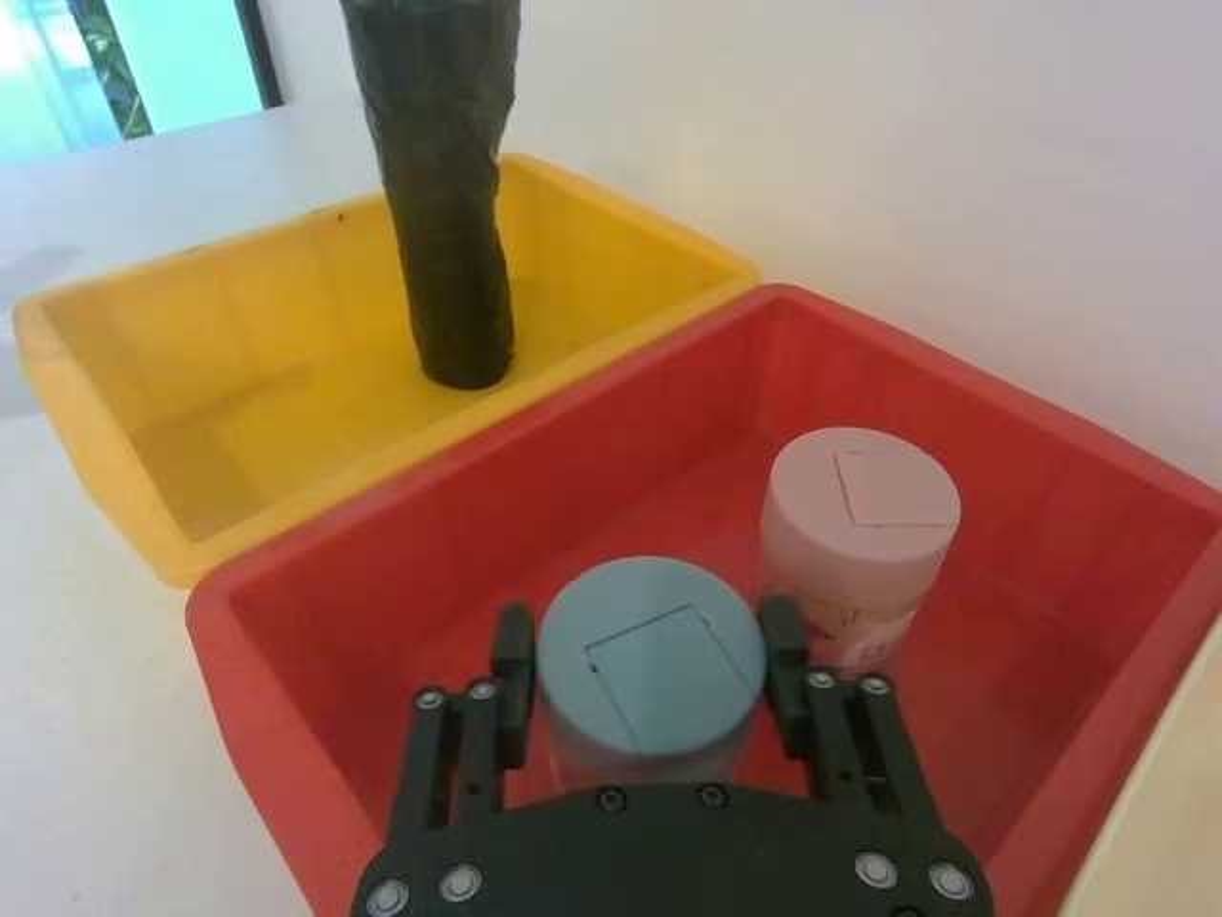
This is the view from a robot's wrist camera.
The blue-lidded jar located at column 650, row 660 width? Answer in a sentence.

A grasp on the blue-lidded jar located at column 650, row 660 requires a jaw opening of about 49 millimeters.

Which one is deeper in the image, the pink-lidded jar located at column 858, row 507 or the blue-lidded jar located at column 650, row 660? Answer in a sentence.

In terms of distance to the camera, between the blue-lidded jar located at column 650, row 660 and the pink-lidded jar located at column 858, row 507 the larger belongs to the pink-lidded jar.

